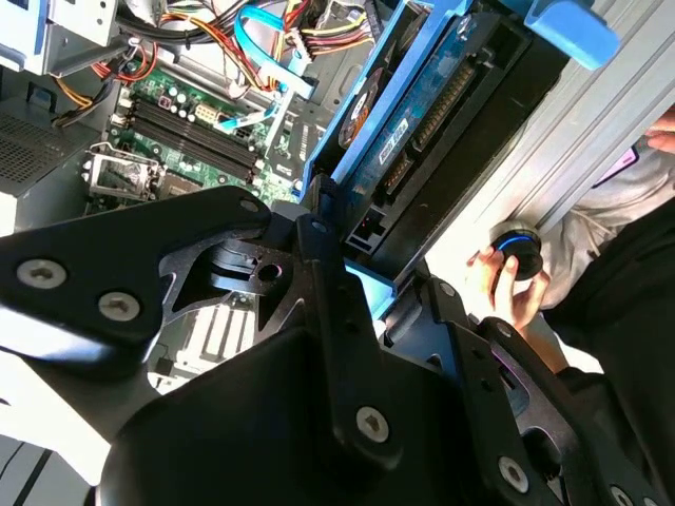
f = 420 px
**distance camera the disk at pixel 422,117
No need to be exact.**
5 inches

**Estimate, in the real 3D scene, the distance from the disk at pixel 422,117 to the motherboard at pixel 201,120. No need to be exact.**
14 inches

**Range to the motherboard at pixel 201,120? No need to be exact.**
17 inches

